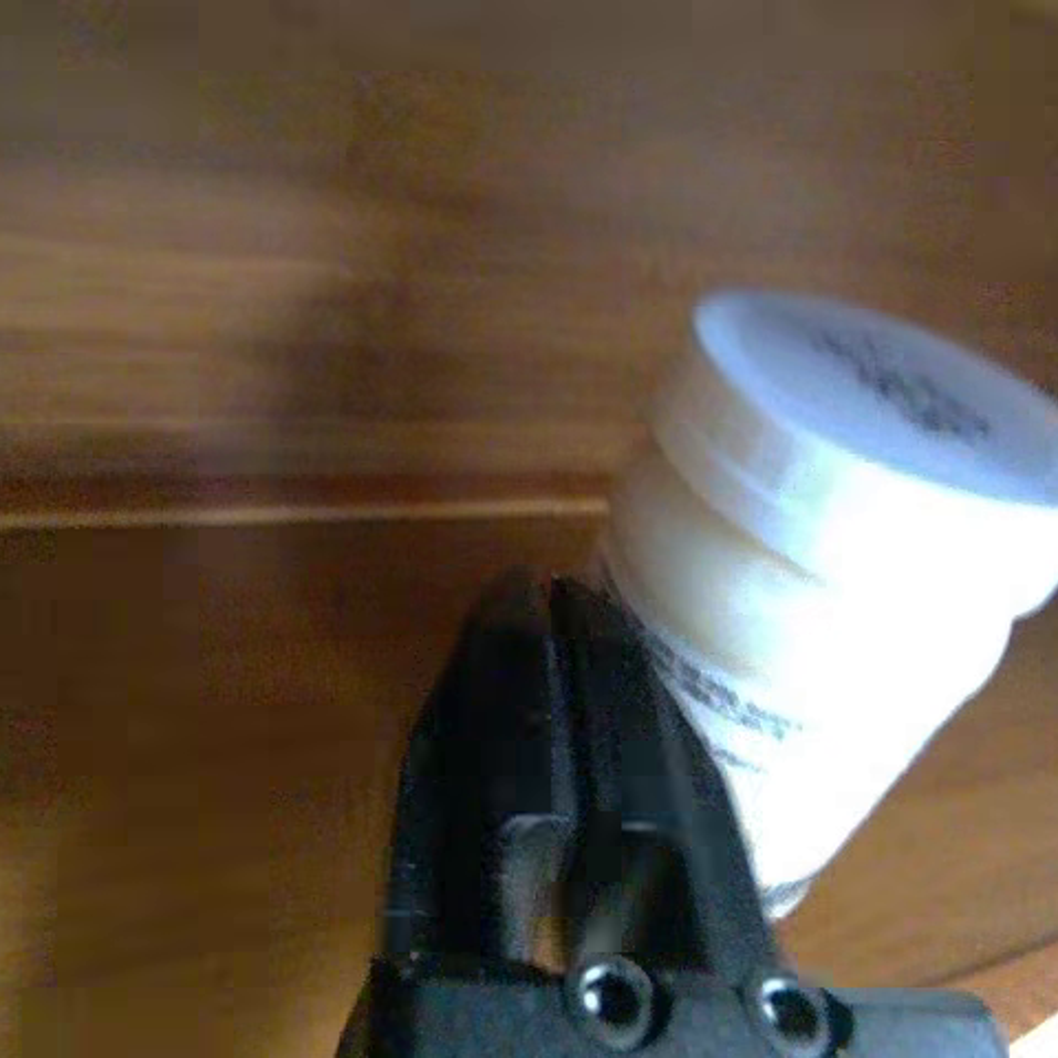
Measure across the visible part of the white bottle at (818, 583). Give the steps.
Actual size ~ 4.2 cm
Edge pixels: (644, 447), (965, 699)
Size in pixels = sqrt((965 - 644)**2 + (699 - 447)**2) = 408 px
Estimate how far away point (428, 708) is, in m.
0.082
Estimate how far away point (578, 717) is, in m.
0.076
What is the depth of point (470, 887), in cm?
6.3
